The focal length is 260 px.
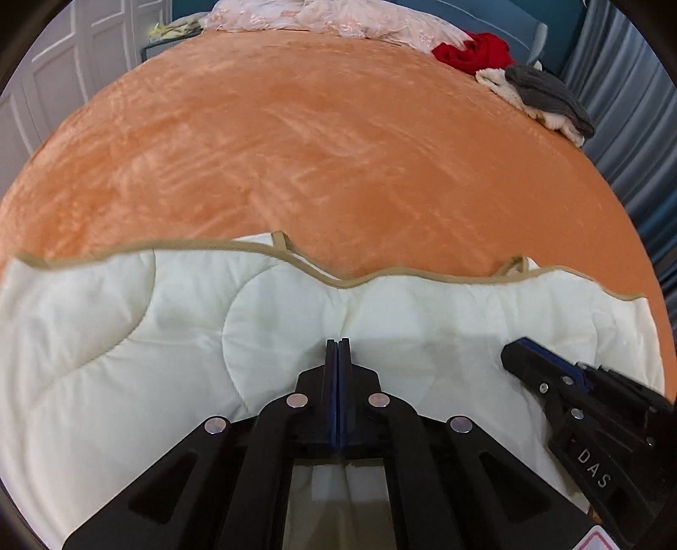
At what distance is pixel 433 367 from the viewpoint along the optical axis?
0.13m

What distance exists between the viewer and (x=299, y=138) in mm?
227

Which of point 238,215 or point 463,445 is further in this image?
point 238,215

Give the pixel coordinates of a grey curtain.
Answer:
[626, 118]

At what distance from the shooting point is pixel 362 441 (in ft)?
0.21

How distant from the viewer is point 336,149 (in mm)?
225

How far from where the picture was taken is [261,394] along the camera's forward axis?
0.11 meters

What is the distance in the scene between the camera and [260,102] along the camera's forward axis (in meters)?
0.26

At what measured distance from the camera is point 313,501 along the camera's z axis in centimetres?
8.4

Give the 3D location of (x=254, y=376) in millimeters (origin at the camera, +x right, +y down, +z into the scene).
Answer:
(-40, 43, 114)

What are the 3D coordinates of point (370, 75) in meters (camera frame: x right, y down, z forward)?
(0.059, -0.398, 0.378)

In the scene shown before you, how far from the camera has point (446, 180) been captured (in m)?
0.23

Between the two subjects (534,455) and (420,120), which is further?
(420,120)

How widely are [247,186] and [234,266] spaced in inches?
3.23

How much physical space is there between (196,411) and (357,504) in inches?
3.29

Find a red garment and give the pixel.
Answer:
[478, 50]

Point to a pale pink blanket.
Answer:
(305, 16)

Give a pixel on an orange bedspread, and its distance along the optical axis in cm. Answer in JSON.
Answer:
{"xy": [317, 148], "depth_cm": 22.3}

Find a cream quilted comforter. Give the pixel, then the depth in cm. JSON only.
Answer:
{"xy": [169, 338], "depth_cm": 11.8}

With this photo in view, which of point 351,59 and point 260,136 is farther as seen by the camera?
point 351,59

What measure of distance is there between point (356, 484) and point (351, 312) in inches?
3.47

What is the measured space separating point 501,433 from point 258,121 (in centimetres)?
34.2
